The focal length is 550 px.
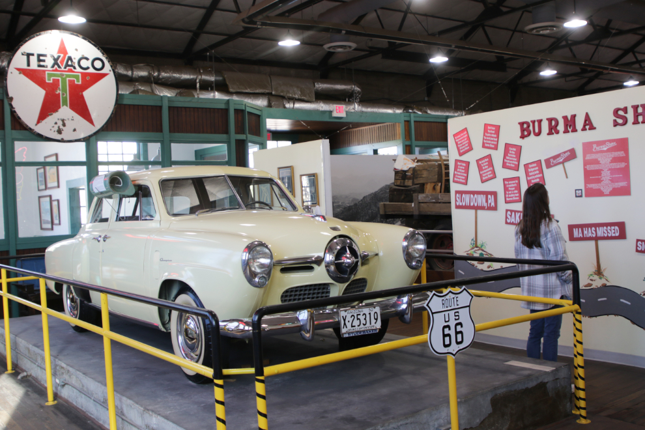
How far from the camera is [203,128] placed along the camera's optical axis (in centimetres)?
1136

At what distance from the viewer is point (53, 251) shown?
6.16 m

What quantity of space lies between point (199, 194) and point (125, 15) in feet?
35.5

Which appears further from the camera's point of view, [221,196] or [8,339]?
[8,339]

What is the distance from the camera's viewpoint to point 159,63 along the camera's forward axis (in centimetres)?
1612

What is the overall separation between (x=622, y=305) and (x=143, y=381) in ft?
14.7

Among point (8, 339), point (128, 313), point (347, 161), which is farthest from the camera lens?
point (347, 161)

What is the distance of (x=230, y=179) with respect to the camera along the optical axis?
511 centimetres

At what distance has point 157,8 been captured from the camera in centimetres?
1364

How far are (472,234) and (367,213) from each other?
7.01 metres

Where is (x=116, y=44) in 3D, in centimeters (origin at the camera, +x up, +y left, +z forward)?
(468, 565, 1508)

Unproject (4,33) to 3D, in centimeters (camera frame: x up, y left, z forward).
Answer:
(448, 786, 1355)

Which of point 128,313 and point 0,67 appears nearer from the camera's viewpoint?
point 128,313

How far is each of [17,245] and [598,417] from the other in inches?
372

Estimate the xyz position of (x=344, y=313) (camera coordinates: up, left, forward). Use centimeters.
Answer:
(-59, -13, 327)

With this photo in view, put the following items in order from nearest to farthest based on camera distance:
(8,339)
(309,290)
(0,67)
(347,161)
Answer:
(309,290)
(8,339)
(0,67)
(347,161)

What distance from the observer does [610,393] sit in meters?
4.47

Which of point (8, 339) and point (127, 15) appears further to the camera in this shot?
point (127, 15)

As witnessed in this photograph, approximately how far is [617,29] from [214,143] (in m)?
14.0

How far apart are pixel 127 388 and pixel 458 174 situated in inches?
180

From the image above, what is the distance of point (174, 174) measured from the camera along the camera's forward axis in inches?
195

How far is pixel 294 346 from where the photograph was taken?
16.7 feet

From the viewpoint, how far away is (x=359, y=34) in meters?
12.8
